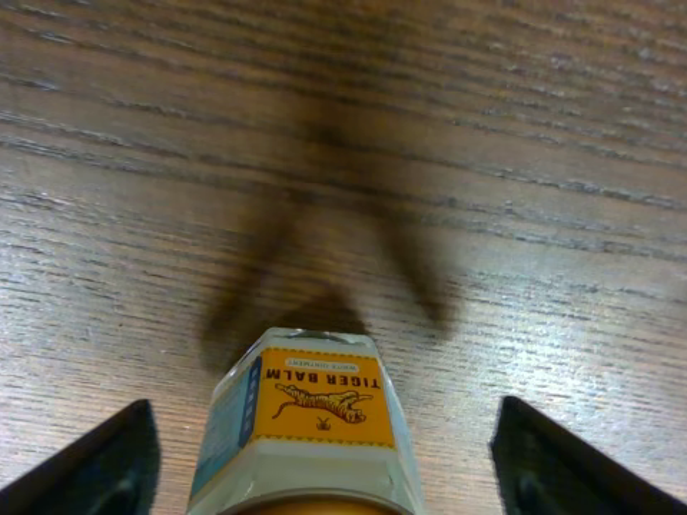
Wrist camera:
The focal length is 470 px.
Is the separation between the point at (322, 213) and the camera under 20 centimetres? Yes
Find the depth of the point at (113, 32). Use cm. Roughly 7.5 centimetres
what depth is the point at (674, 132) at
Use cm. Roughly 8.8 centimetres
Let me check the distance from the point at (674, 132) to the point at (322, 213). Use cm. Roughly 6.8 centimetres
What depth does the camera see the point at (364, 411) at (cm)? Roughly 8.2 centimetres
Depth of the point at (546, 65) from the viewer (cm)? Roughly 8.2 centimetres
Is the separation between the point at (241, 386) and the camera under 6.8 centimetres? No
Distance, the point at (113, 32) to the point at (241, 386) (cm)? Roughly 6.8 centimetres
